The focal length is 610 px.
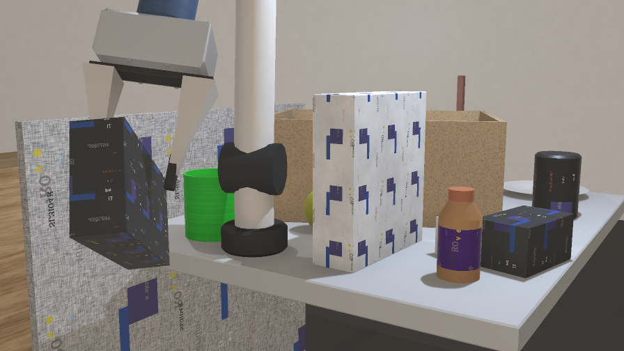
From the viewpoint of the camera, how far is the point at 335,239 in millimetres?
763

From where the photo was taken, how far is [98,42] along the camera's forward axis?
1.740 ft

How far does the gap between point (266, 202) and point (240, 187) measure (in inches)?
1.58

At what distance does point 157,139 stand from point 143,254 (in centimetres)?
75.0

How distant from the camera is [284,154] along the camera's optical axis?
2.801 ft

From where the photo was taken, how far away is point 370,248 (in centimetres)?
78.3

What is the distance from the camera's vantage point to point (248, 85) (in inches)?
31.90

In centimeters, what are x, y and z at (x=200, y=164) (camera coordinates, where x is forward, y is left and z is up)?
(134.9, 24.4, 2.4)

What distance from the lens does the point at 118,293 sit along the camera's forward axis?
119.2 cm

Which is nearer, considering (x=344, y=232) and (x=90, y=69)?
(x=90, y=69)

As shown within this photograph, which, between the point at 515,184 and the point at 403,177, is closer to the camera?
the point at 403,177

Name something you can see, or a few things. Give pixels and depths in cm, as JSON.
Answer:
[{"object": "mug", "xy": [205, 205], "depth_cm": 88.8}, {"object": "can", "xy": [557, 181], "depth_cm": 101.2}, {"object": "box", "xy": [116, 194], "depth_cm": 43.7}, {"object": "bottle", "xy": [459, 237], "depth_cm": 71.0}]

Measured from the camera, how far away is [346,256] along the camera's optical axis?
75.6 cm

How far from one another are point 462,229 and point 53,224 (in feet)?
2.336

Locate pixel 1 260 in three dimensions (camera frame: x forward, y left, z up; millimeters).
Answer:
(1652, 836, -229)

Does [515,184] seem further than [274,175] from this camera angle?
Yes

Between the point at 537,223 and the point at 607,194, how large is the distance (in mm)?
602

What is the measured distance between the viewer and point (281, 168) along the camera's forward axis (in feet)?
2.754
